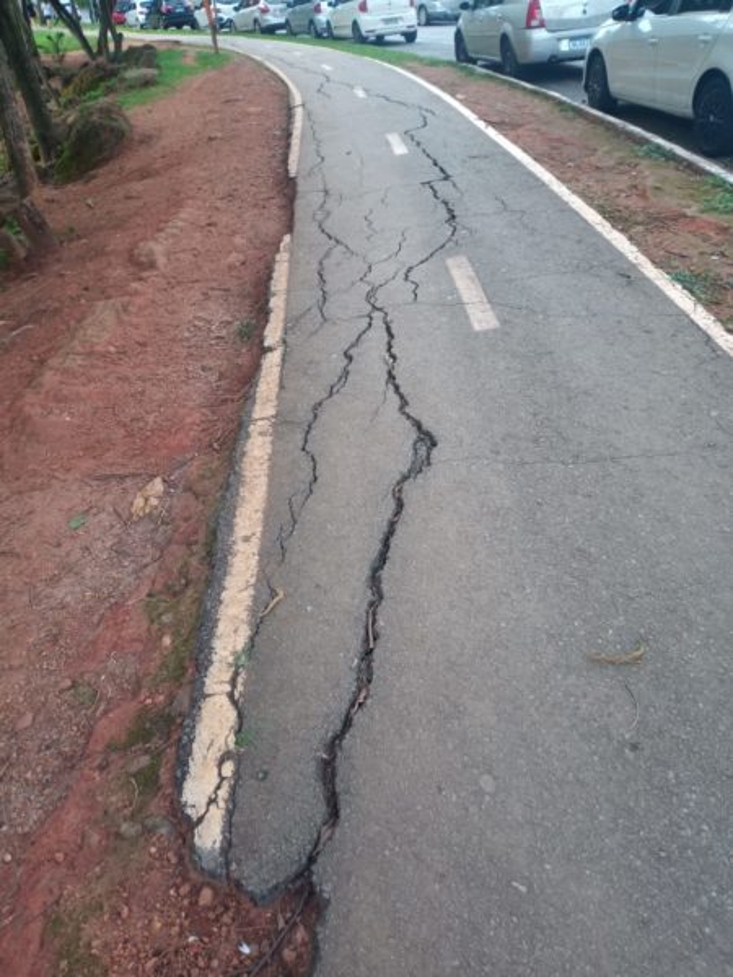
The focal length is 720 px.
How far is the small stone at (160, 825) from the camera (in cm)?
254.1
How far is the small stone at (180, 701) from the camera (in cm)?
295.9
